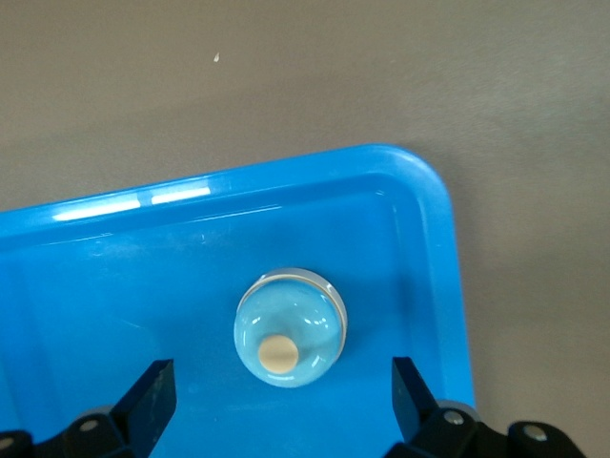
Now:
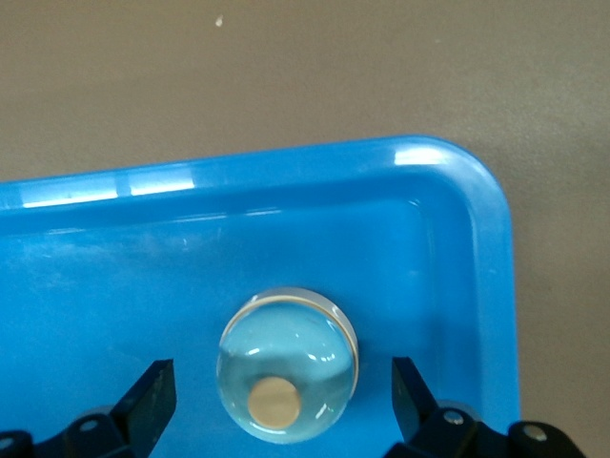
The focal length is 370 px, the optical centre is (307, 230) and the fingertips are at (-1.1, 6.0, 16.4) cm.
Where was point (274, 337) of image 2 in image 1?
[277, 306]
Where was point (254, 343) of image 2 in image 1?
[261, 312]
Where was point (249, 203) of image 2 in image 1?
[252, 203]
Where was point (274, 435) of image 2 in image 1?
[281, 380]
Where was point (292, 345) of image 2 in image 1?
[292, 312]
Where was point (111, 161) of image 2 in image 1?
[140, 176]
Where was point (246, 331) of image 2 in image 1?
[255, 303]
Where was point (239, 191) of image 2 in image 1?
[242, 195]
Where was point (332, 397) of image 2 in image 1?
[324, 350]
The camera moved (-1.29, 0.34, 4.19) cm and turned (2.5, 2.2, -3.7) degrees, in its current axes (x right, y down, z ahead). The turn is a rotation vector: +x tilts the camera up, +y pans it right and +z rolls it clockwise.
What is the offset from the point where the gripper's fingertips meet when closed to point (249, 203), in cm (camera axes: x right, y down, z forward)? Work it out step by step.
Same point in image 1: (252, 203)
Lens distortion: small
Corrected for the turn = (252, 203) rotated by (-2.5, -2.2, 3.7) degrees = (239, 215)
Disparity in y = 215 - 203 = 12 px
Pixels from centre = 215 - 230 = -15 px
Depth = (focal length · move down - pixels from centre · move ahead) / disparity = (370 · 0.34 - (-15) · 4.19) / 12 = (125.8 - (-62.85)) / 12 = 188.65 / 12 = 15.7 cm
Right of the camera = (x - centre x) · depth / focal length = (249 - 307) · 15.7 / 370 = -2.5 cm
Down from the camera = (y - centre y) · depth / focal length = (203 - 230) · 15.7 / 370 = -1.1 cm
From the fingertips = (right, down, depth) - fingertips = (-2.5, -1.1, 15.7) - (-1.1, 6.0, 16.4) = (-1.4, -7.1, -0.7) cm
If I closed now, would that point be between the fingertips? no
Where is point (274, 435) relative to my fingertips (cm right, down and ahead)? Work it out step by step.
Same point in image 1: (281, 380)
Lens distortion: small
Corrected for the turn = (281, 380) rotated by (-2.5, -2.2, 3.7) degrees = (256, 397)
Disparity in y = 397 - 435 = -38 px
Pixels from centre = 397 - 230 = 167 px
Depth = (focal length · move down - pixels from centre · move ahead) / disparity = (370 · 0.34 - 167 · 4.19) / (-38) = (125.8 - 699.73) / (-38) = -573.93 / (-38) = 15.1 cm
Right of the camera = (x - centre x) · depth / focal length = (274 - 307) · 15.1 / 370 = -1.3 cm
Down from the camera = (y - centre y) · depth / focal length = (435 - 230) · 15.1 / 370 = 8.4 cm
From the fingertips = (right, down, depth) - fingertips = (-1.3, 8.4, 15.1) - (-1.1, 6.0, 16.4) = (-0.2, 2.4, -1.3) cm
If I closed now, would that point be between the fingertips? no
